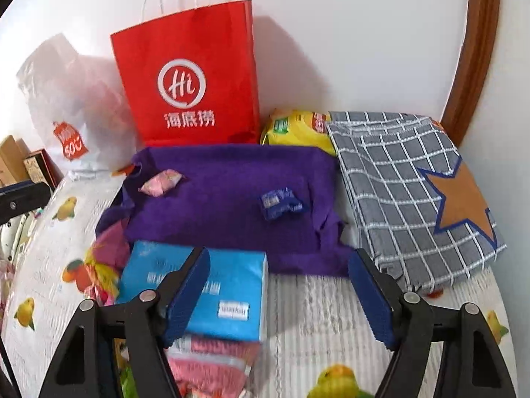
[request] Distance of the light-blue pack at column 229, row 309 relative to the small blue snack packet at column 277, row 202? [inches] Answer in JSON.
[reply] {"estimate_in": 6.6}
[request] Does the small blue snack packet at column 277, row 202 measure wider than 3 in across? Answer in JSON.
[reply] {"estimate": false}
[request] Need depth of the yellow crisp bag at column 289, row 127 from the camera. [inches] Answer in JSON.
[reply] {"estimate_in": 15.7}
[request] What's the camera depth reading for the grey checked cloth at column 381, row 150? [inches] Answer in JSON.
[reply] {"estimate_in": 14.6}
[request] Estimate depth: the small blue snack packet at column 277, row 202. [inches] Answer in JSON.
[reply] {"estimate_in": 12.3}
